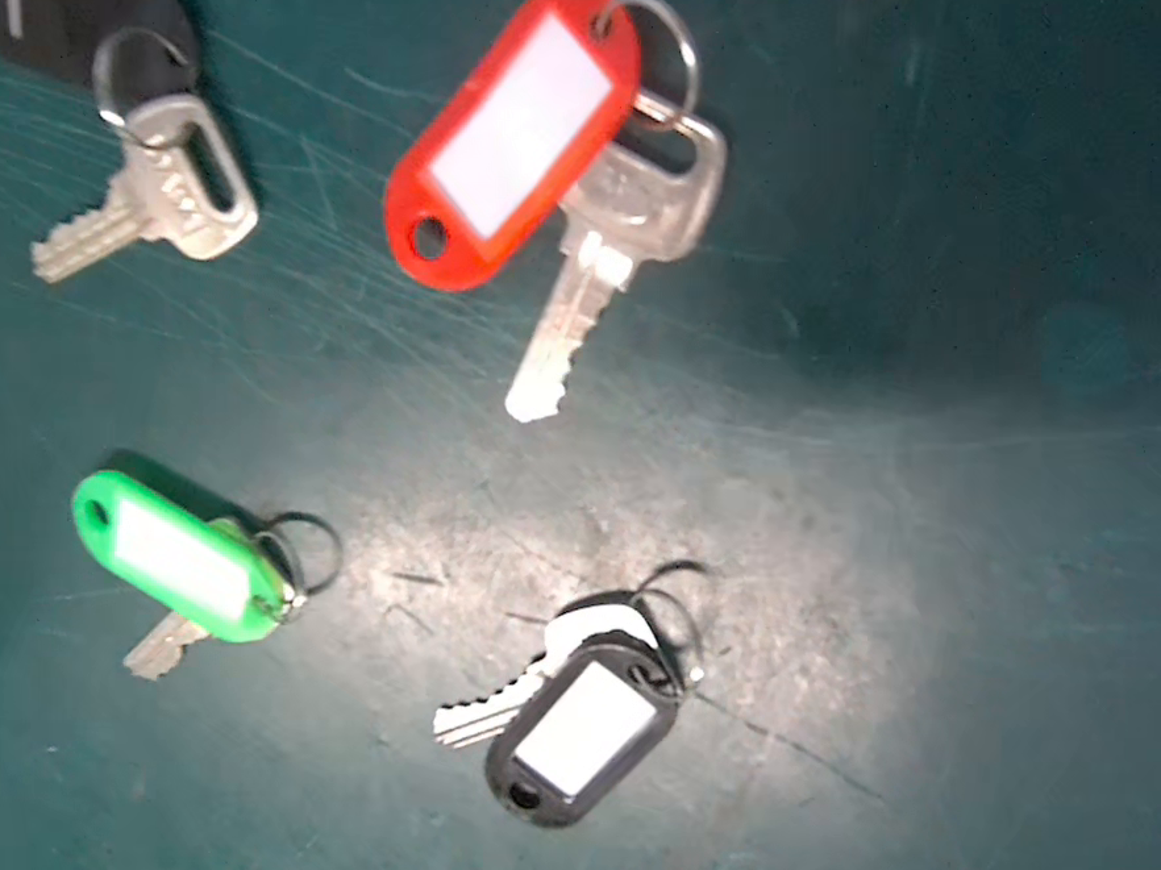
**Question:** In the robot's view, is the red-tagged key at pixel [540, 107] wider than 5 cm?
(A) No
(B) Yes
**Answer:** (A) No

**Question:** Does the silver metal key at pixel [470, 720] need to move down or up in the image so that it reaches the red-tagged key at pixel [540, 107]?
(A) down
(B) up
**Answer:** (B) up

